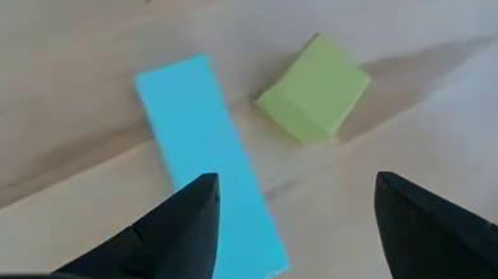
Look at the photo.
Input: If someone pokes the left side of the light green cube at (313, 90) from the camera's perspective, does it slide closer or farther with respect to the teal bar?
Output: farther
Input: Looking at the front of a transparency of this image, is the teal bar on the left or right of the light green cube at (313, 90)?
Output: left
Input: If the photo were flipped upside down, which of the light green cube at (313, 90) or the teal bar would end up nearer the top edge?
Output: the teal bar
